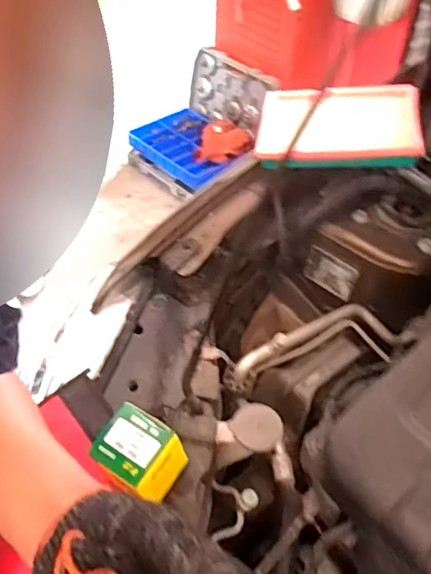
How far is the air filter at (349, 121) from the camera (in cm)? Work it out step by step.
Edges: (258, 129), (420, 126)
True span ≈ 24.5 cm
Span in the image = √((420 - 258)² + (129 - 126)²) = 162 px
Focal length ≈ 570 px
Distance = focal length × true span / span in the image = 570 × 24.5 / 162 = 86.2 cm
